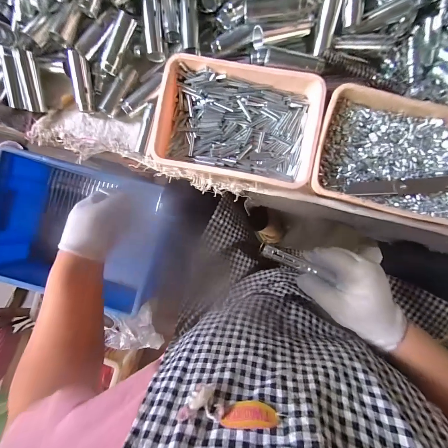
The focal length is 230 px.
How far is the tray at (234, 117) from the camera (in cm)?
29.9
